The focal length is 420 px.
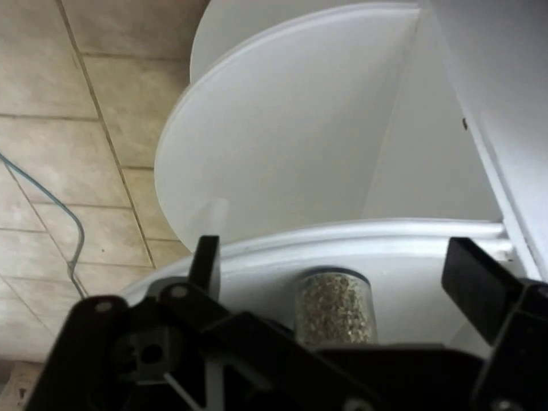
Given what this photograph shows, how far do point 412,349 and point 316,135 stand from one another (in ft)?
1.388

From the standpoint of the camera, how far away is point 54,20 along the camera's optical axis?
0.790m

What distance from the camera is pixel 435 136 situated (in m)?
0.347

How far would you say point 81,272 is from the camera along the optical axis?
4.922 ft

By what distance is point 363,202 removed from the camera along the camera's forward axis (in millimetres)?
577

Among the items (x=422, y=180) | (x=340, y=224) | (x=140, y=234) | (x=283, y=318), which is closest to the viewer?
(x=340, y=224)

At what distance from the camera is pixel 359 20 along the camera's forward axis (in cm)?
40.9

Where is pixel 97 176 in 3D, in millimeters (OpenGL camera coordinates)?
(-481, 78, -1117)

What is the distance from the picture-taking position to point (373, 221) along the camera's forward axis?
9.33 inches

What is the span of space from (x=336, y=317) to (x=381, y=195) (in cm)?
30.2

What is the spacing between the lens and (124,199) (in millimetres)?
1185

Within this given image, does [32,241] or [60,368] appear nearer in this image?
[60,368]

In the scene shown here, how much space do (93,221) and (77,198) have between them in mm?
107

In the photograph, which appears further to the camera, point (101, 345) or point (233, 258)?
point (233, 258)

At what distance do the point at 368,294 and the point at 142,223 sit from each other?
1.119 meters

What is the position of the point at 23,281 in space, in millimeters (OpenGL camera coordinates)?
(-977, -296, -1586)

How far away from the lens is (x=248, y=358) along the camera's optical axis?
0.083 m

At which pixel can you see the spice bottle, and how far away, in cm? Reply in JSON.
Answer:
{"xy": [338, 311], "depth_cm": 22.6}
